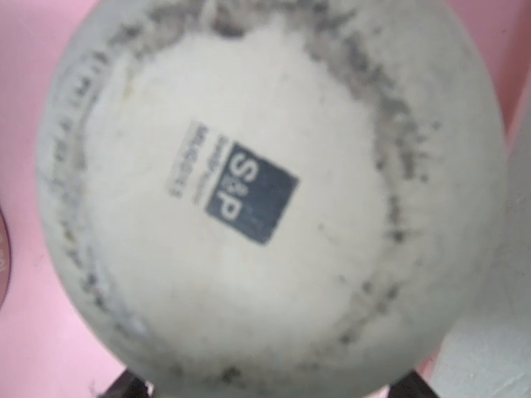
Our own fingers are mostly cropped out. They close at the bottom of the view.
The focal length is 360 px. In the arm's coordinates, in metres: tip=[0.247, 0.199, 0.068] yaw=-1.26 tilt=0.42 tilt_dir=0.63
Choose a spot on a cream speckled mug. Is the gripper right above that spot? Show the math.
Cream speckled mug: at (273, 168)
Spot straight below the gripper: (283, 308)
Offset right in the picture ≈ 0.007 m, ignoring height (the point only appears left of the landing spot because of the viewpoint)
Offset up in the picture ≈ 0.055 m
Picture right, in the arm's axes = (cos(yaw), sin(yaw)) = (cos(-1.26), sin(-1.26)) = (0.306, -0.952)
Picture up, in the arm's axes = (-sin(yaw), cos(yaw)) = (0.952, 0.306)
Move = offset right × picture right + offset up × picture up = 0.007 × (0.306, -0.952) + 0.055 × (0.952, 0.306) = (0.055, 0.010) m
Goal = tip + move = (0.247, 0.199) + (0.055, 0.010) = (0.302, 0.209) m
Distance to move = √(0.055² + 0.010²) = 0.056 m
Lined up (within 0.02 m)? 0.056 ≥ 0.02, so no
